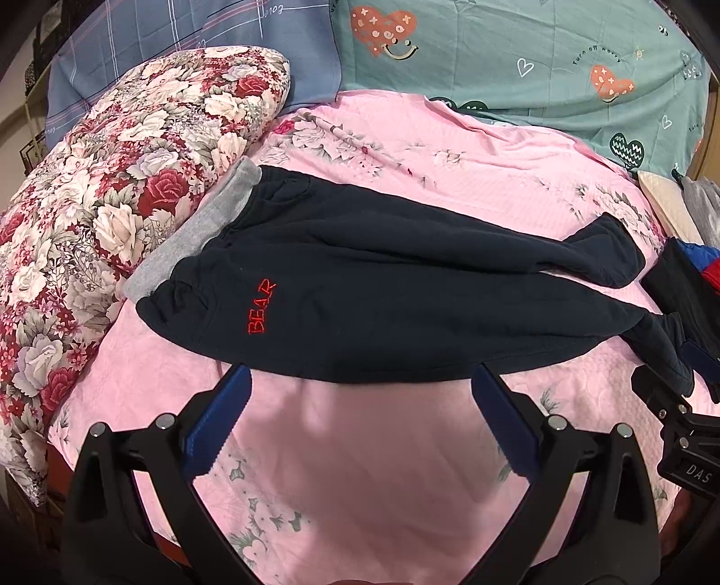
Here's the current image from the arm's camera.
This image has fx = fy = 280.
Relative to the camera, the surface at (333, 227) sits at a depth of 10.4 in.
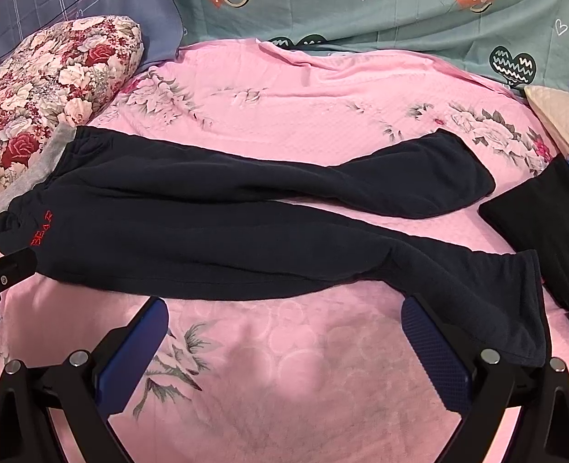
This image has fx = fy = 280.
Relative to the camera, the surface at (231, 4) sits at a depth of 20.3 in.
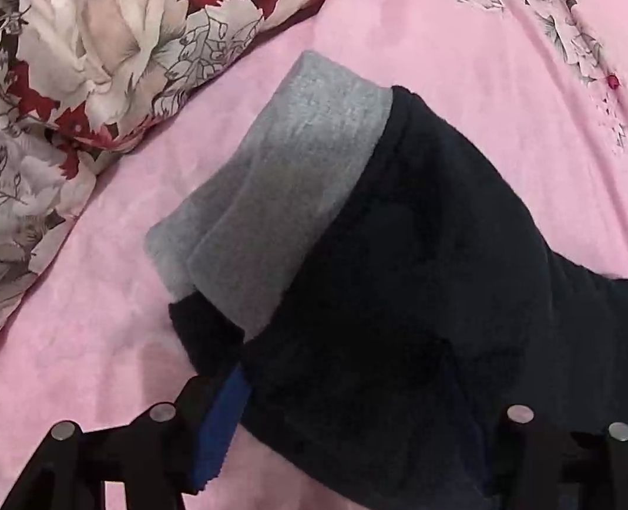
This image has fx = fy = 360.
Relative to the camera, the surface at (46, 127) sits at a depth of 3.7 in.
